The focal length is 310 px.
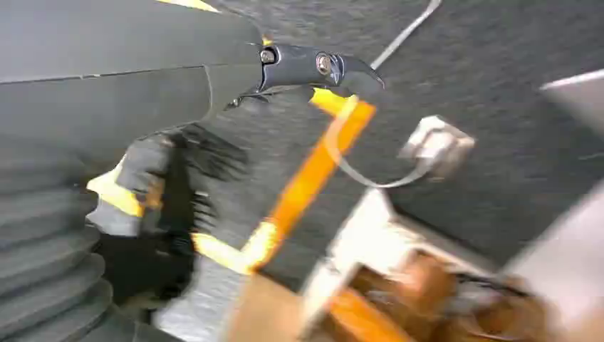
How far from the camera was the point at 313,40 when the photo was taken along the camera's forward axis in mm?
771
